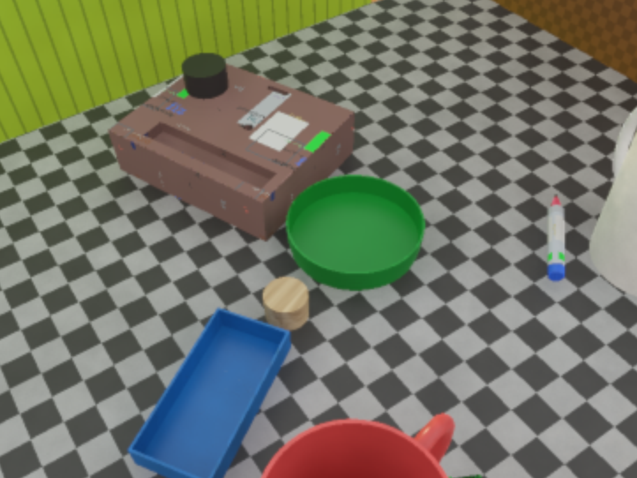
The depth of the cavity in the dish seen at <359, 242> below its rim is 18 millimeters.
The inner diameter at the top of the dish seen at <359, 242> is 110 millimeters.
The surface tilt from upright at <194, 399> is 90°.
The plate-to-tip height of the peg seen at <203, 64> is 23 millimeters.
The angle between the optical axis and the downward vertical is 43°.
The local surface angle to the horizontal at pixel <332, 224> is 0°.
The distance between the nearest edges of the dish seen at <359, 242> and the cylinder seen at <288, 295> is 20 millimeters.
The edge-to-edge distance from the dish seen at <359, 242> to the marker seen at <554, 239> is 101 millimeters.
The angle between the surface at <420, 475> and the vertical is 1°.
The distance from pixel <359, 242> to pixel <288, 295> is 91 millimeters.
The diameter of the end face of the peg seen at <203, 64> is 41 millimeters.
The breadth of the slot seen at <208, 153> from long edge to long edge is 23 millimeters.
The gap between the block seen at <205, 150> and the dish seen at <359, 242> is 6 millimeters.
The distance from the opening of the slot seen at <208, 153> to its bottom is 11 millimeters.
